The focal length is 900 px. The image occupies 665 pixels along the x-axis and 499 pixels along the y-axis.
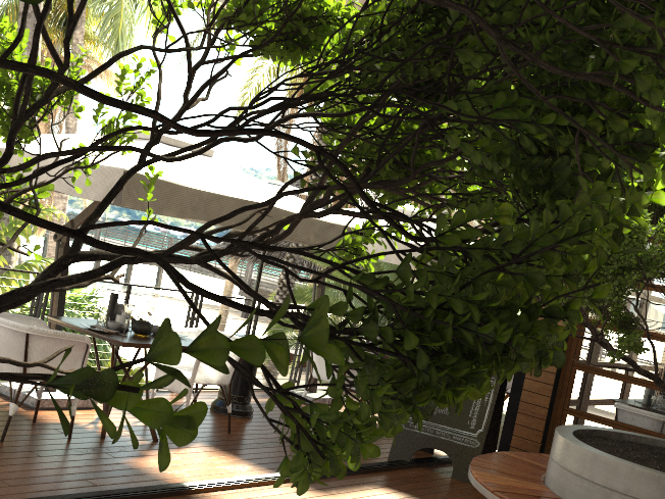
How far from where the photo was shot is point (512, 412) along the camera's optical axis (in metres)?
9.02

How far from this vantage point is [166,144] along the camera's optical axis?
6.59 meters

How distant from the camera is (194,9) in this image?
2323mm

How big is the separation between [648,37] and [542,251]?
0.25m

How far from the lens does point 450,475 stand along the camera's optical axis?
759 cm

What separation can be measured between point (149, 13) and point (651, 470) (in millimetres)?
27601

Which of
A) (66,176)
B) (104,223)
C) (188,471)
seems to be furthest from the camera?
(188,471)

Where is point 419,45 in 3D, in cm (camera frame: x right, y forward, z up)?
(14, 144, 32)

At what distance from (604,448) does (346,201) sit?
4.29 meters

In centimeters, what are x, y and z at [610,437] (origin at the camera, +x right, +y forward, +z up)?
(188, 602, -127)

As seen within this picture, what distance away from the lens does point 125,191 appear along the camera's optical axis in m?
5.25

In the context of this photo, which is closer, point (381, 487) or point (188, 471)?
point (188, 471)

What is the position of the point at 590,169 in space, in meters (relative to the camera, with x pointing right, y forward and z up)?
(0.36, 1.27, 0.11)

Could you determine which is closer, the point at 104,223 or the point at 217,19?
the point at 104,223

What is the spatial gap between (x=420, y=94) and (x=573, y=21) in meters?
0.84

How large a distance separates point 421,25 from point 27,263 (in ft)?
38.9

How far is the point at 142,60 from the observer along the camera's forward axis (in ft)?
8.18

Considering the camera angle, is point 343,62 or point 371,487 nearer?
point 343,62

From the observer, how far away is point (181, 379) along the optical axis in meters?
0.47

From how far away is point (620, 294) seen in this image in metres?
4.39

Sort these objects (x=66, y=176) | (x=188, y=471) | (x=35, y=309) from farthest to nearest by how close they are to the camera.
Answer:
(x=35, y=309) → (x=188, y=471) → (x=66, y=176)

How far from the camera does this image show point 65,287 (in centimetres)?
194

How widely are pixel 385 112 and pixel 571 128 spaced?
0.81 metres
